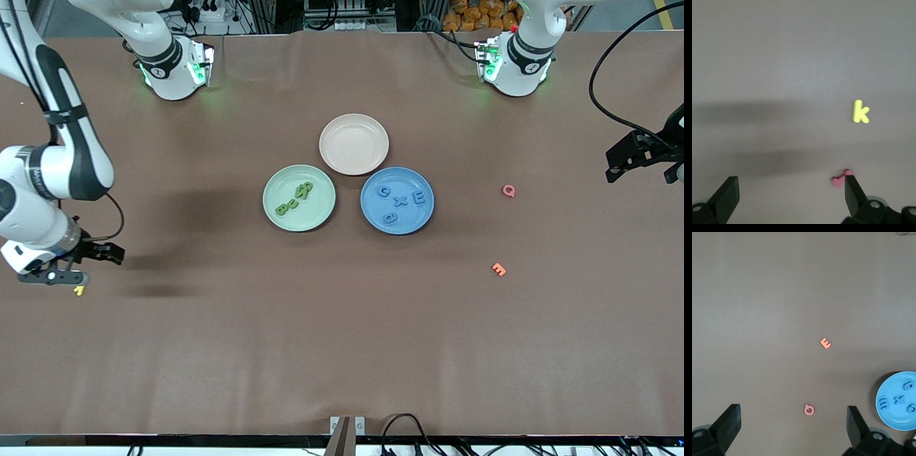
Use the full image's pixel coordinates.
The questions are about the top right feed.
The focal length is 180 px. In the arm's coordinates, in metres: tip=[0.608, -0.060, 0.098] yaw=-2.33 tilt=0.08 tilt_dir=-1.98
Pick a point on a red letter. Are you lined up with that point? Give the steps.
Red letter: at (839, 180)
Where the gripper would land: (790, 147)
Offset right in the image ~ 0.072 m
Offset up in the image ~ -0.051 m
Image right, in the arm's axes = (cos(yaw), sin(yaw)) = (cos(-2.33), sin(-2.33)) = (-0.688, -0.725)
Image up, in the arm's axes = (-sin(yaw), cos(yaw)) = (0.725, -0.688)
Move = offset right * image right + offset up * image up = 0.072 * (-0.688, -0.725) + (-0.051) * (0.725, -0.688) = (-0.087, -0.017) m
New position = tip + move = (0.608, -0.060) + (-0.087, -0.017) = (0.521, -0.077) m
Length of the move = sqrt((-0.087)**2 + (-0.017)**2) = 0.089 m
Lined up (within 0.02 m)? 0.089 >= 0.02, so no
